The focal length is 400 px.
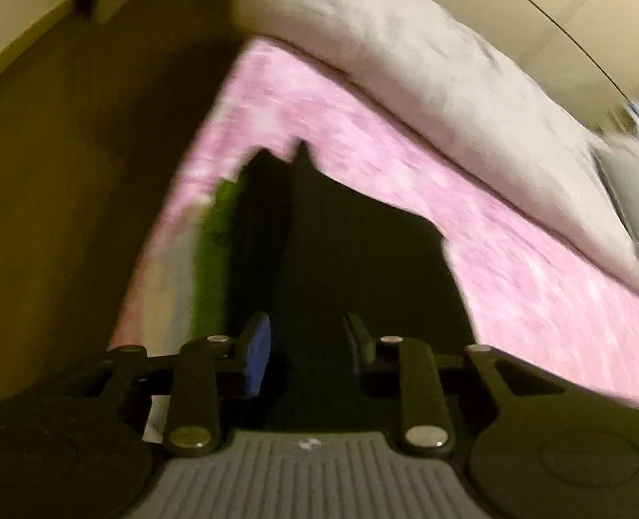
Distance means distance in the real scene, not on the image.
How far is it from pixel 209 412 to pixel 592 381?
2.745 feet

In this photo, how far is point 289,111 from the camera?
1.806ft

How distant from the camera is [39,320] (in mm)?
660

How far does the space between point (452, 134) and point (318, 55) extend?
0.274 meters

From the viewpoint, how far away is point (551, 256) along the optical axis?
2.489 feet

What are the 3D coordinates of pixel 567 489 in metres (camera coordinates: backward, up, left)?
(-0.046, -0.036, -0.038)

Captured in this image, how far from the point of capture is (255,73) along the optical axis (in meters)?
0.553

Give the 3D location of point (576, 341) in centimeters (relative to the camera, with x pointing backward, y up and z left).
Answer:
(-67.1, -17.2, -50.8)

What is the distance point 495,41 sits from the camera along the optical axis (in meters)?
1.688

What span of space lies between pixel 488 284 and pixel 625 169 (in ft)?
3.120

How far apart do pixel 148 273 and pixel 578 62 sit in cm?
230.3

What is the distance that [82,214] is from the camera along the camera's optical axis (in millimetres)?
795

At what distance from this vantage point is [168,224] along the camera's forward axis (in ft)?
1.257

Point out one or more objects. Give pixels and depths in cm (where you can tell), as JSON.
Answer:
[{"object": "pink rose bedspread", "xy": [506, 258], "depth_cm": 66.8}, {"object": "green knit", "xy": [212, 252]}, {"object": "rolled white quilt", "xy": [425, 63], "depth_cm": 61.2}, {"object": "folded black garment", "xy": [360, 258]}]

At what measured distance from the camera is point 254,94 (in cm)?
53.2

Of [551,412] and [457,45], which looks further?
[457,45]

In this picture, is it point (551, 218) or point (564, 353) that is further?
point (551, 218)
